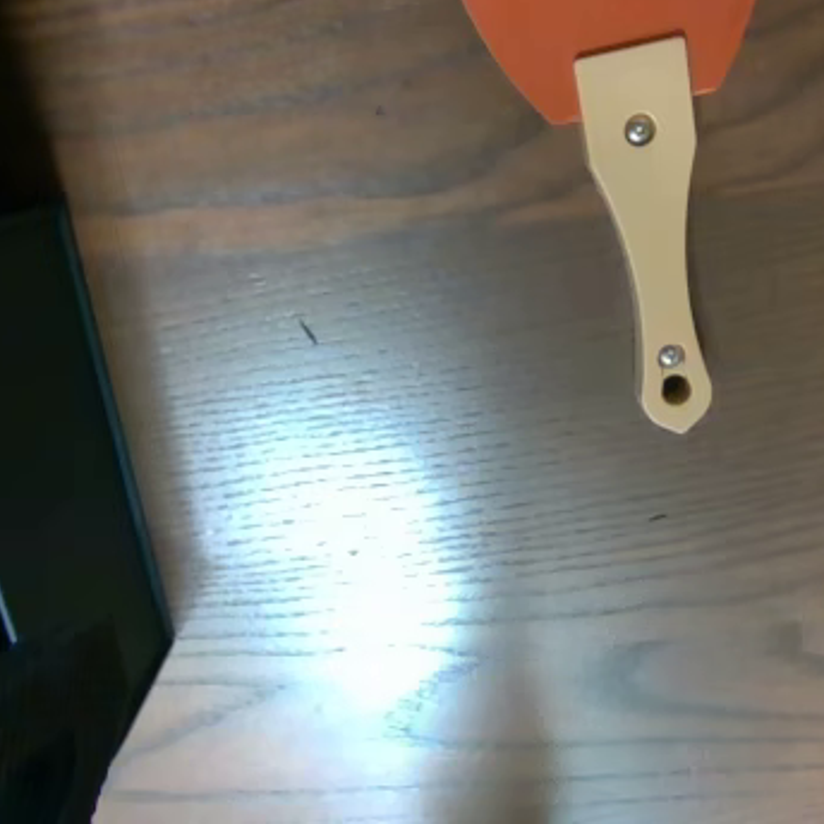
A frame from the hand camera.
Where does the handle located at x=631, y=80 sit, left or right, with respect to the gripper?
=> right
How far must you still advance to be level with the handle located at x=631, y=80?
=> About 17.8 centimetres, forward only.
